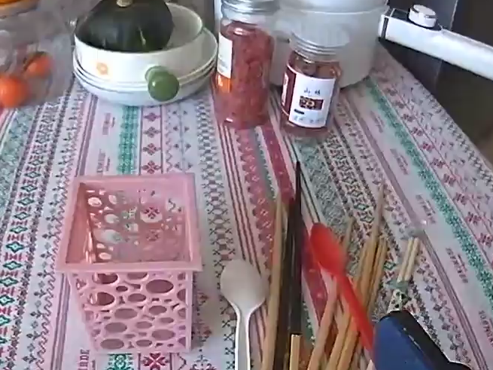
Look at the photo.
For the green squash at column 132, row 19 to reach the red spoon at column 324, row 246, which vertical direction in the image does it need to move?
down
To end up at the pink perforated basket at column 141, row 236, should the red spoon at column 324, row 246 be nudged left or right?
left
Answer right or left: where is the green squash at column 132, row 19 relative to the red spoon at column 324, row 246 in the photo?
left
